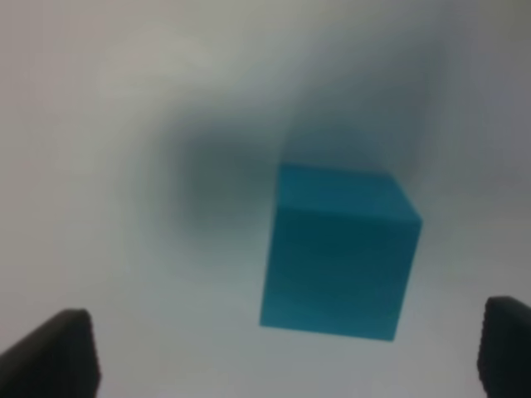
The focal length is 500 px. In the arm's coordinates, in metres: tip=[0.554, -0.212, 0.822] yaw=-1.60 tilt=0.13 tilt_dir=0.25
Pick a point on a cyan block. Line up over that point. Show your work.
Cyan block: at (347, 227)
Where the gripper would land: (274, 239)
Offset right in the picture: about 0.020 m
Offset up in the picture: about 0.016 m
Picture right, in the arm's axes = (cos(yaw), sin(yaw)) = (cos(-1.60), sin(-1.60)) = (-0.029, -1.000)
Picture up, in the arm's axes = (-sin(yaw), cos(yaw)) = (1.000, -0.029)
Move = offset right * picture right + offset up * picture up = 0.020 * (-0.029, -1.000) + 0.016 * (1.000, -0.029) = (0.015, -0.020) m
New position = tip + move = (0.554, -0.212) + (0.015, -0.020) = (0.569, -0.232) m
Distance to move = sqrt(0.015^2 + (-0.020)^2) = 0.025 m
Already lined up (within 0.02 m)? 0.025 >= 0.02, so no
